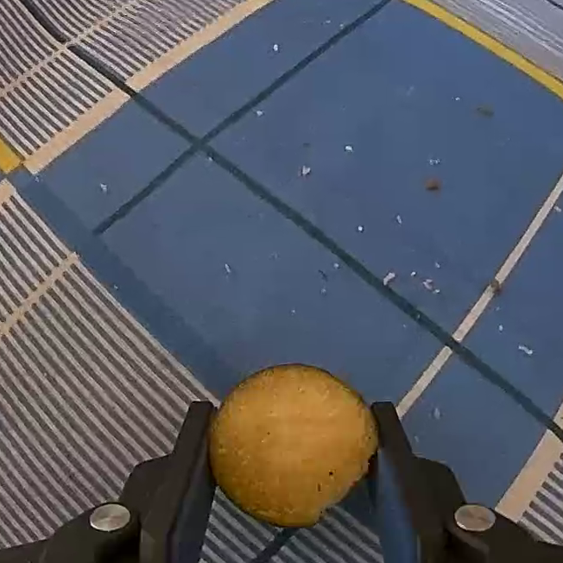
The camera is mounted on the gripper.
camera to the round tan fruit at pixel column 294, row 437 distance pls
4 inches

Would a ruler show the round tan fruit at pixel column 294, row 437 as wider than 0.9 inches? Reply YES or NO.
YES

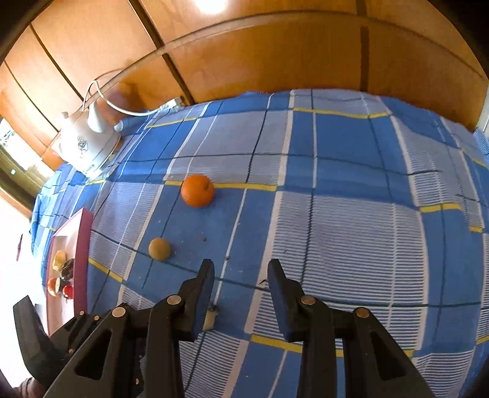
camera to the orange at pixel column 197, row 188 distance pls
8 inches

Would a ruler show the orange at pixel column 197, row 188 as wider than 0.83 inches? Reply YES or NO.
YES

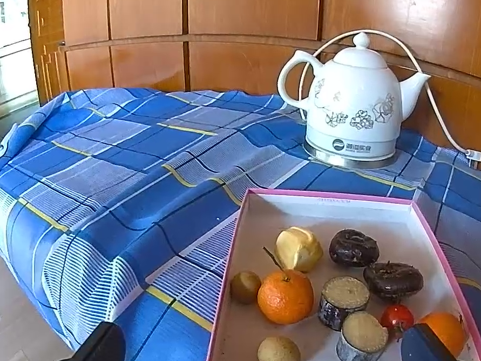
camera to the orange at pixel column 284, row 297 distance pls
9 inches

